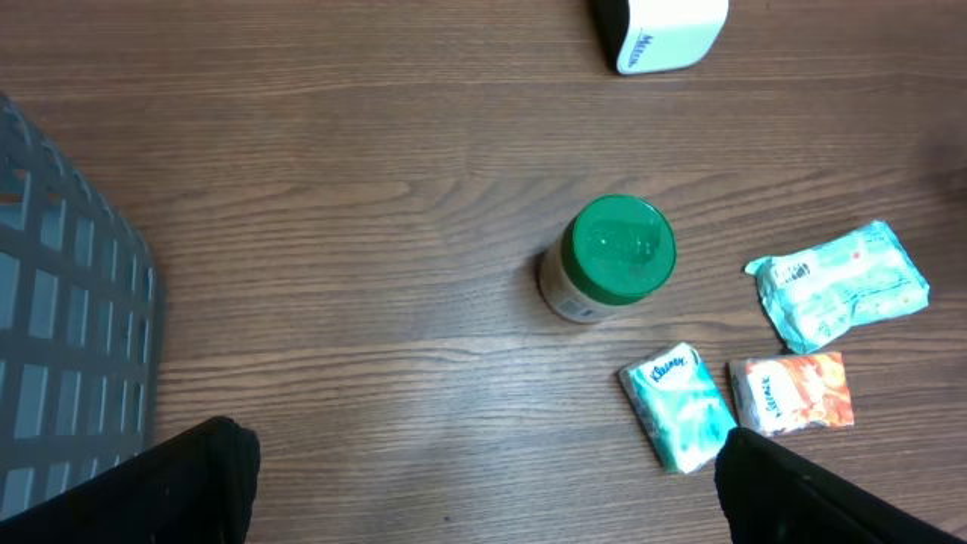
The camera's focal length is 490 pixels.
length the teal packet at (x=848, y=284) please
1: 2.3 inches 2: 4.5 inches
2
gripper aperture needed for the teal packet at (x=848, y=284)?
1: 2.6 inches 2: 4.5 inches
1
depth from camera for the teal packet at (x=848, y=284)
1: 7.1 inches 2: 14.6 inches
2
